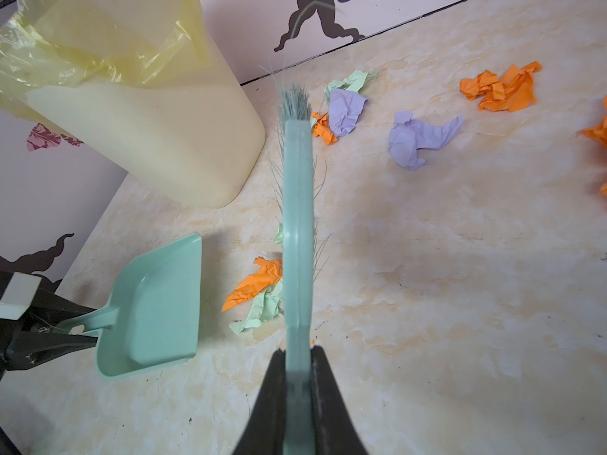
How far is the surface at (390,409) to the surface at (63,305)? No need to be exact.
=> Around 0.38 metres.
How far from the camera would you say the surface at (125,419) is? No need to be exact.
=> Around 0.31 metres.
Which is nearer to us in this shot, the surface at (63,305) or the surface at (521,374)?
=> The surface at (521,374).
If I'm looking through this camera, how far away is the surface at (217,130)? No need to be exact.
=> Around 0.35 metres.
The surface at (153,267): less than 0.2 metres from camera?
=> No.
Which is closer to where the photo was taken from, the surface at (152,376) or the surface at (390,409)?
=> The surface at (390,409).
what is distance between the surface at (217,130) and the surface at (521,374)
No need to be exact.
=> Around 0.39 metres.
